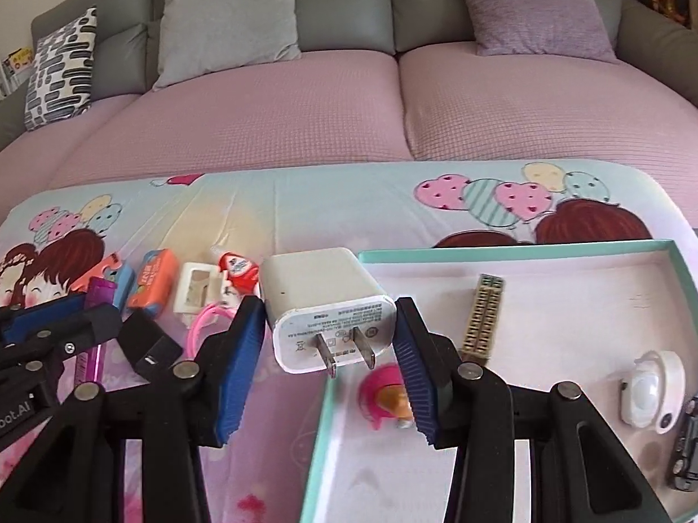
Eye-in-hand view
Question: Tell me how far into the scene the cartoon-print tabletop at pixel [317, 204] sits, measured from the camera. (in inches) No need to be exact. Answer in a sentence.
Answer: The cartoon-print tabletop has a depth from the camera of 14 in.

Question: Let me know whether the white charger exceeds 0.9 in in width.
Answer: yes

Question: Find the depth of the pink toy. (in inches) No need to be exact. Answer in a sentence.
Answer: From the lens, the pink toy is about 7 in away.

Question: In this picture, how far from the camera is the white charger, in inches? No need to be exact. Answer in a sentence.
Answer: Relative to the camera, the white charger sits at a depth of 4 in.

